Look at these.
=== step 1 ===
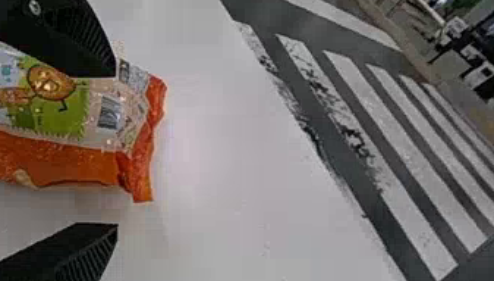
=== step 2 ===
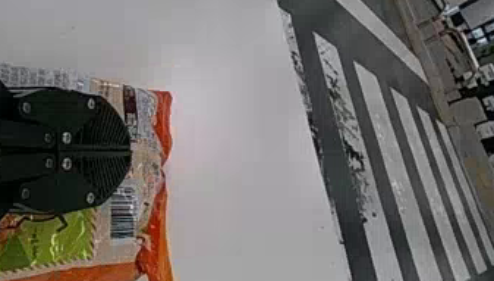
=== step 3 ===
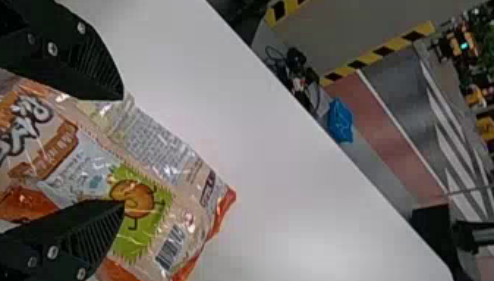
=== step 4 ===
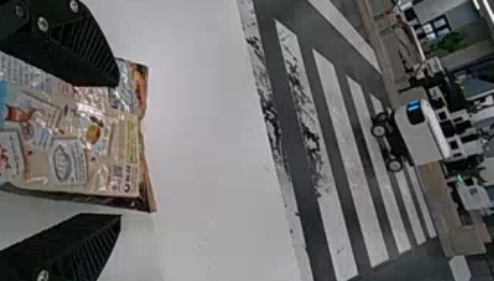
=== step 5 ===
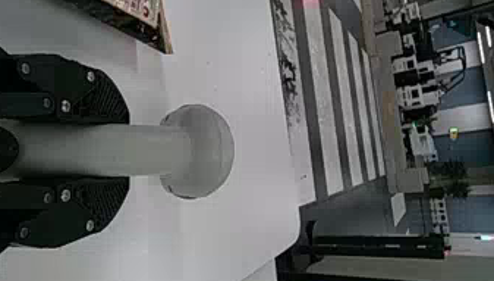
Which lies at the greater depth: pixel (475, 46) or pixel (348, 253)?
pixel (475, 46)

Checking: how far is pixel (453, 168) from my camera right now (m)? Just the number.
12.42

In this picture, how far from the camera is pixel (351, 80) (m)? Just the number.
4.53

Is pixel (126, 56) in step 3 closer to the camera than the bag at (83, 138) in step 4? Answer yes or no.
no

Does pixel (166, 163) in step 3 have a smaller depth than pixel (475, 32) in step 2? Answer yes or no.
yes

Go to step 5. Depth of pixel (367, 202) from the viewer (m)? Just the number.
4.40

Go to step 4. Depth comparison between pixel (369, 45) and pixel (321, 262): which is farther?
pixel (369, 45)

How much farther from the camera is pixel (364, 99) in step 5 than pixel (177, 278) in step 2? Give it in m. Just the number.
4.89

